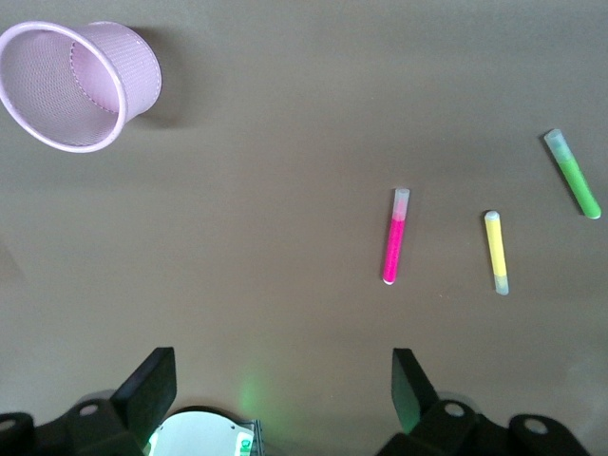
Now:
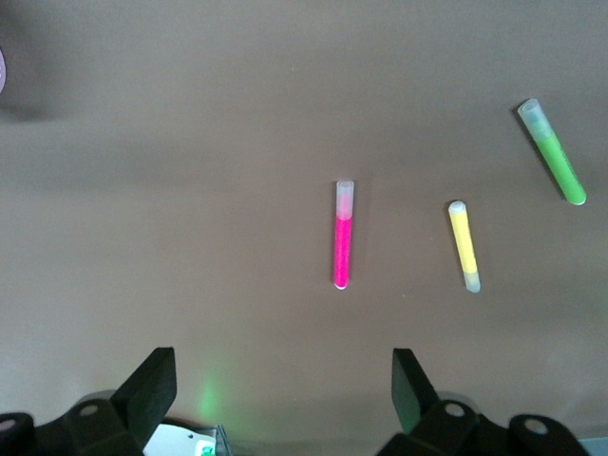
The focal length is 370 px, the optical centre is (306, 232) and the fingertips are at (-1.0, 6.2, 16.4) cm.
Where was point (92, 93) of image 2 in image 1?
[217, 108]
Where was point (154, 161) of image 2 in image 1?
[253, 164]
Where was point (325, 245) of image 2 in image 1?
[379, 244]
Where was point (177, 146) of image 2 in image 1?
[273, 153]
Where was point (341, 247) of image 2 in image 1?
[393, 245]
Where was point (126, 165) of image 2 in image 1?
[231, 166]
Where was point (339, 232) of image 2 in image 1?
[393, 232]
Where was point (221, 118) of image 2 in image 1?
[312, 132]
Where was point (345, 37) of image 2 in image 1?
[414, 76]
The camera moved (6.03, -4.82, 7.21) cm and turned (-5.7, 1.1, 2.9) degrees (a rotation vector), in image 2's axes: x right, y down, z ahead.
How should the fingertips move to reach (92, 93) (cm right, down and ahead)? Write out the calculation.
Same point in image 1: (217, 108)
Lens distortion: small
Corrected for the turn = (217, 108) rotated by (5.7, -1.1, -2.9) degrees = (198, 70)
Parallax in x = 198 - 92 = 106 px
Pixels from centre = 198 - 306 = -108 px
Depth = (focal length * move right - pixels from centre * move ahead) / parallax = (370 * 6.03 - (-108) * 7.21) / 106 = (2231.1 - (-778.68)) / 106 = 3009.78 / 106 = 28.4 cm
Right of the camera ~ -16.7 cm
Down from the camera ~ -10.8 cm
Offset = (right, down, depth) - fingertips = (-16.7, -10.8, 28.4) - (-1.0, 6.2, 16.4) = (-15.7, -17.0, 12.0) cm
Between the fingers? no
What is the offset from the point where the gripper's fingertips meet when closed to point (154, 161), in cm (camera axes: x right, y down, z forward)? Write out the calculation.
Same point in image 1: (253, 164)
Lens distortion: small
Corrected for the turn = (253, 164) rotated by (5.7, -1.1, -2.9) degrees = (240, 128)
Parallax in x = 240 - 154 = 86 px
Pixels from centre = 240 - 306 = -66 px
Depth = (focal length * move right - pixels from centre * move ahead) / parallax = (370 * 6.03 - (-66) * 7.21) / 86 = (2231.1 - (-475.86)) / 86 = 2706.96 / 86 = 31.5 cm
Right of the camera ~ -13.1 cm
Down from the camera ~ -6.0 cm
Offset = (right, down, depth) - fingertips = (-13.1, -6.0, 31.5) - (-1.0, 6.2, 16.4) = (-12.1, -12.2, 15.1) cm
Between the fingers? no
